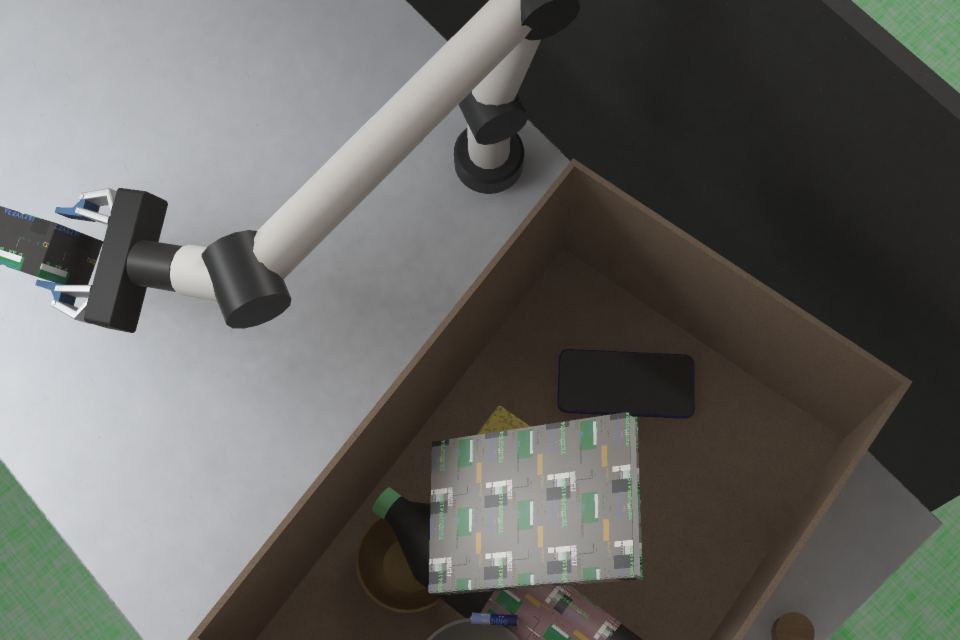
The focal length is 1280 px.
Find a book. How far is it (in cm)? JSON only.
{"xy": [536, 507], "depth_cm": 119.2}
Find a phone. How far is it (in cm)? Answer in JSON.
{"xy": [626, 383], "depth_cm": 144.7}
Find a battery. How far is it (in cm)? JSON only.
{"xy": [494, 619], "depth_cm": 122.4}
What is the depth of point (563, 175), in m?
1.30
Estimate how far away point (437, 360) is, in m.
1.30
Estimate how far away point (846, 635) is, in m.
2.24
